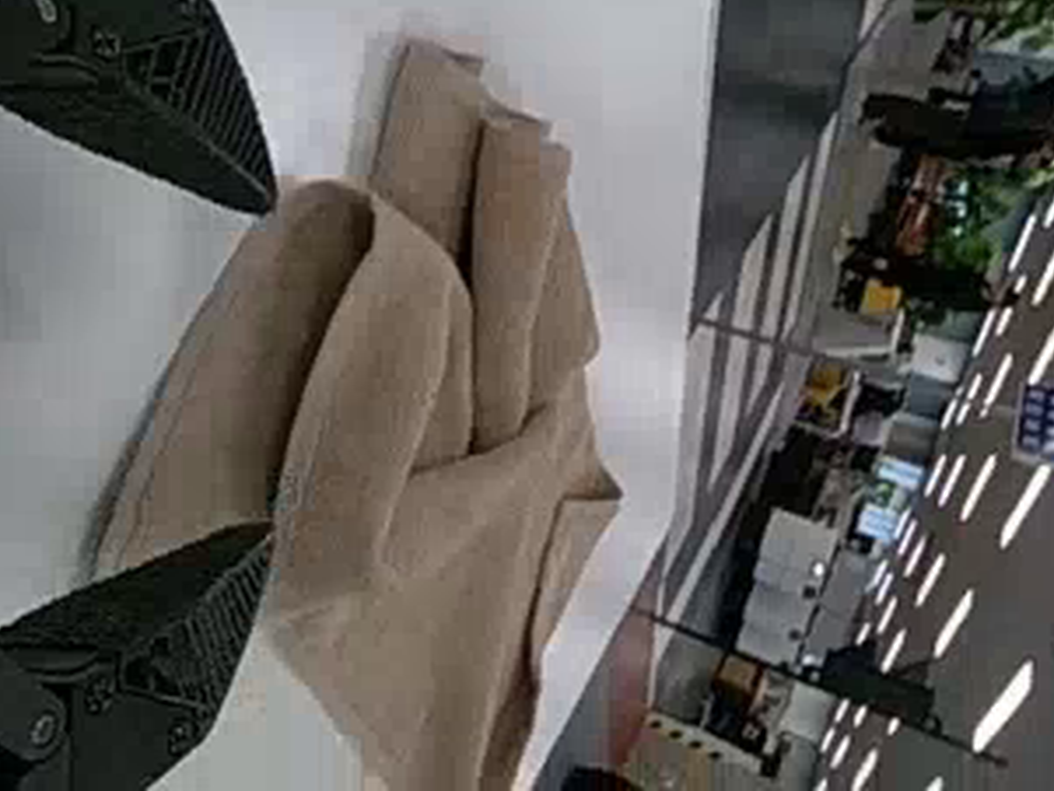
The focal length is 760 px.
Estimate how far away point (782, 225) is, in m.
5.483
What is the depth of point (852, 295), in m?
8.810
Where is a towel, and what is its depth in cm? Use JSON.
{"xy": [397, 334], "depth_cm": 27.1}
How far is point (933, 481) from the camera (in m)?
9.427
